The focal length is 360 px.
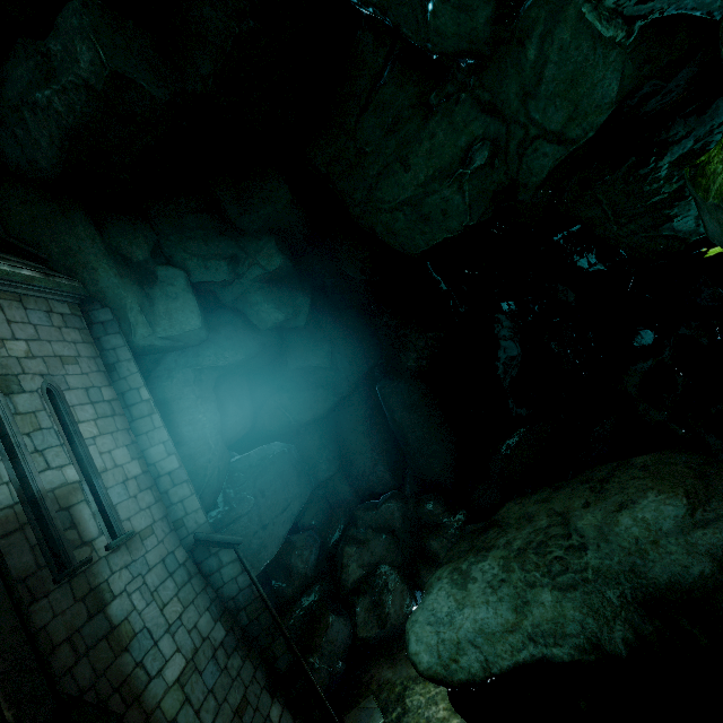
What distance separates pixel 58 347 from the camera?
6.94 metres

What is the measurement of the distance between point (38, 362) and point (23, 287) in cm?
151

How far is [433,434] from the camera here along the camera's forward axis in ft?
52.1

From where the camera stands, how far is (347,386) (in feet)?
49.4

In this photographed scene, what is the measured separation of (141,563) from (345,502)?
34.2 feet

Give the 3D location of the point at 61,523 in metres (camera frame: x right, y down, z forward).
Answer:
(-4.61, 2.49, 5.55)

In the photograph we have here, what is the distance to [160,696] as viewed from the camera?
5574mm

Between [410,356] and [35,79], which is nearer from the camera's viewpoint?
[35,79]

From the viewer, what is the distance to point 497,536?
284 inches

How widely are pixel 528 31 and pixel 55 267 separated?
9547 millimetres

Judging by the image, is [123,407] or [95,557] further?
[123,407]

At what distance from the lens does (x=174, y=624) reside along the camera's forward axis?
642cm

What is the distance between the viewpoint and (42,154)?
7250mm

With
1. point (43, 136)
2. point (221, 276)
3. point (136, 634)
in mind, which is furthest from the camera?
point (221, 276)

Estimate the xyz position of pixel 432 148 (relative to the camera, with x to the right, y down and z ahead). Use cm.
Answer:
(135, -408, 693)

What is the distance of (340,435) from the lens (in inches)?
630

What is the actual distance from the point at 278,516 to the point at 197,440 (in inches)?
200

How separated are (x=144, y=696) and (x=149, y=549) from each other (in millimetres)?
2140

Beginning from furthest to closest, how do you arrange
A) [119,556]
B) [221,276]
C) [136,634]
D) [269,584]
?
[269,584] → [221,276] → [119,556] → [136,634]

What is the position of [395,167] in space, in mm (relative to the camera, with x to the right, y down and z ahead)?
(729, -4099, 7648)

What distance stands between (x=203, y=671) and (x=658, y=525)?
7.87 metres

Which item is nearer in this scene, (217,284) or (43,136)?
(43,136)

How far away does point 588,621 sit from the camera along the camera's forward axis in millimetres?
5086
